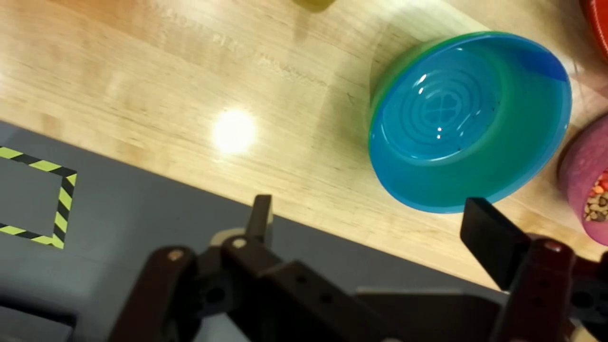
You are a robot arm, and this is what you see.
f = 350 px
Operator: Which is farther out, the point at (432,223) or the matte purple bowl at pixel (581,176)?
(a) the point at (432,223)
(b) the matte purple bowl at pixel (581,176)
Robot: a
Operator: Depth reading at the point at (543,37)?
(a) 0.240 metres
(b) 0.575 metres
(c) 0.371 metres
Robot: a
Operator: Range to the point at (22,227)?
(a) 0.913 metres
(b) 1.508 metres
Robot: b
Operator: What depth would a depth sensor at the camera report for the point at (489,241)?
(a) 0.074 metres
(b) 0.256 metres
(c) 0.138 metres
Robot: c
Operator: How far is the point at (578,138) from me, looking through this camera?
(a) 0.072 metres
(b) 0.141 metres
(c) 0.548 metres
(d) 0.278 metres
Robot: d
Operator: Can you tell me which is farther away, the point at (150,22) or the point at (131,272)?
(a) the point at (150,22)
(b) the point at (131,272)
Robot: b
